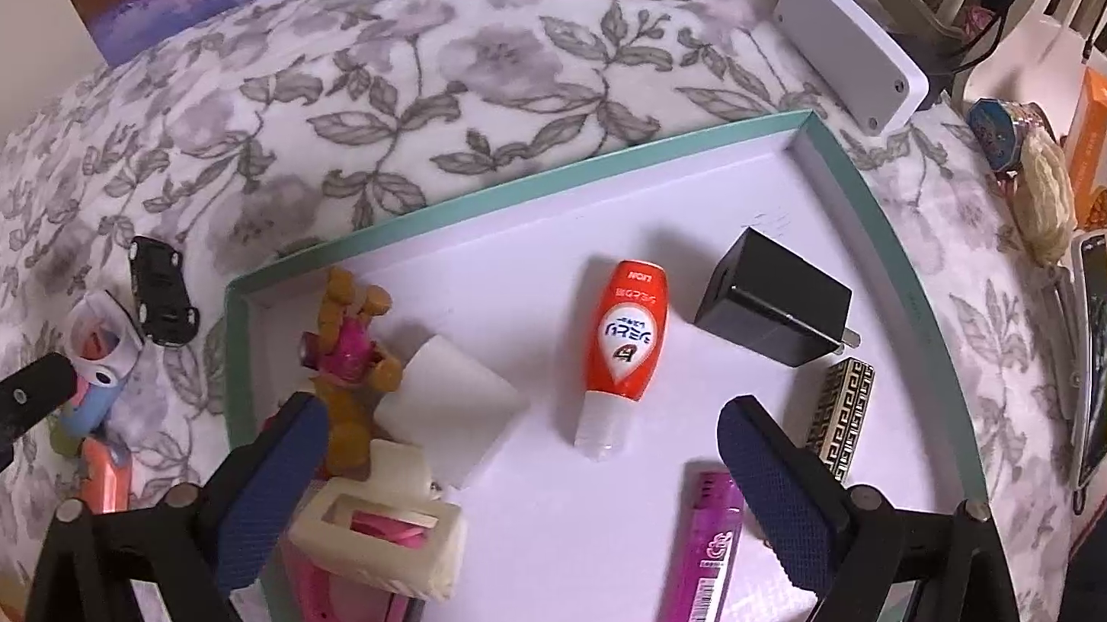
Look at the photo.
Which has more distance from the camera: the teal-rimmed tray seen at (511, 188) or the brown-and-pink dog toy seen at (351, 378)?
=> the teal-rimmed tray
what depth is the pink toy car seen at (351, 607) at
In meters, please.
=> 0.146 meters
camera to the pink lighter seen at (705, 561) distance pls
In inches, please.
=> 5.3 inches
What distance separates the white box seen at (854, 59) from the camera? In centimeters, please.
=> 20.9 centimeters
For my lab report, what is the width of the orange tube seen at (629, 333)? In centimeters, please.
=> 2.7 centimeters
